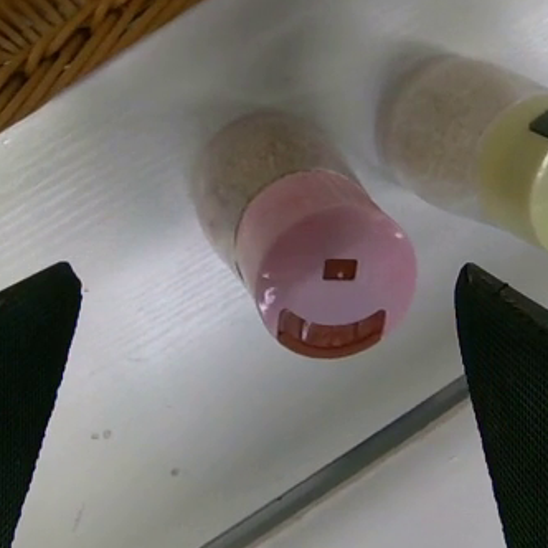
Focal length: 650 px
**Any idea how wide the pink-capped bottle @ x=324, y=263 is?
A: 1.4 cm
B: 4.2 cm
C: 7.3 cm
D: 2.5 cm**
B

